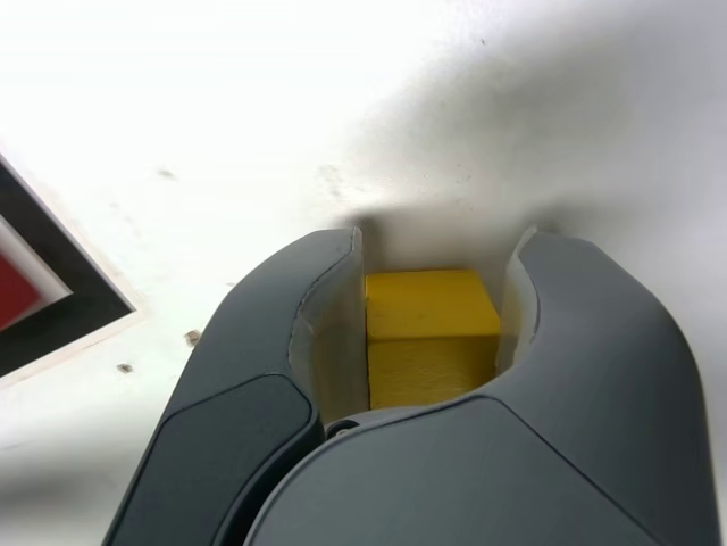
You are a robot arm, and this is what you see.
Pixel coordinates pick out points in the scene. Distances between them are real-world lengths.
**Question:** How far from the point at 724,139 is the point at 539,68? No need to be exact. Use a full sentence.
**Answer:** The vector from the point at 539,68 to the point at 724,139 has a length of 67 millimeters.

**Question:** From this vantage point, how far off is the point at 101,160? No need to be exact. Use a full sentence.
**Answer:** The point at 101,160 is at a depth of 153 millimeters.

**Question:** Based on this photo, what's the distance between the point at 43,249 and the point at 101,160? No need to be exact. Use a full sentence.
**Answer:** Going straight from the point at 43,249 to the point at 101,160 covers 47 millimeters.

